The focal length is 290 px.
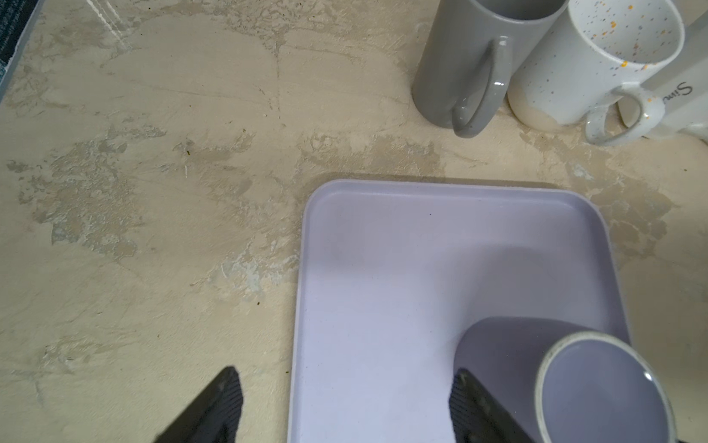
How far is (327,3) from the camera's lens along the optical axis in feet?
1.072

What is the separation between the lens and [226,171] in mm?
264

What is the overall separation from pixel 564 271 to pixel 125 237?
1.255 feet

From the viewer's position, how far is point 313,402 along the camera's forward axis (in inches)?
8.50

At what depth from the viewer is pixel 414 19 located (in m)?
0.329

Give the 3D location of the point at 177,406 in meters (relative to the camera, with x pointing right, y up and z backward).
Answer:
(-0.131, -0.128, -0.212)

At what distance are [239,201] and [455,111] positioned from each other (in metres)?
0.208

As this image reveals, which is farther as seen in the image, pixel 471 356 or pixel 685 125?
pixel 685 125

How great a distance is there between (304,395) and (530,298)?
0.659 feet

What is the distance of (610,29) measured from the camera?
0.261 m

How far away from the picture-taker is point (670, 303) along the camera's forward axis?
0.261m

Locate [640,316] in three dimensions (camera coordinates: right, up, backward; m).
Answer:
(0.248, -0.077, -0.256)

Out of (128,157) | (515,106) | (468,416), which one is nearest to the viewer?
(468,416)

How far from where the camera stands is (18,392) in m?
0.206

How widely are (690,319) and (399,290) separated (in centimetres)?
25.7

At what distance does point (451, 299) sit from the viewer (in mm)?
245

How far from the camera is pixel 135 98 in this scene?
27.7 cm

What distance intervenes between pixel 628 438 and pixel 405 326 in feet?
0.434

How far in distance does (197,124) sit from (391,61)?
0.208m

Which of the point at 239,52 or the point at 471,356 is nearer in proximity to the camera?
the point at 471,356

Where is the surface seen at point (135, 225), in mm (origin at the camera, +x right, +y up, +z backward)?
(-189, -3, -245)

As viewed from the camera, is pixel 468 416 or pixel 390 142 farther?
pixel 390 142

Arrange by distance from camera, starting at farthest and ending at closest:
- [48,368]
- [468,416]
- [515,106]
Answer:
1. [515,106]
2. [48,368]
3. [468,416]
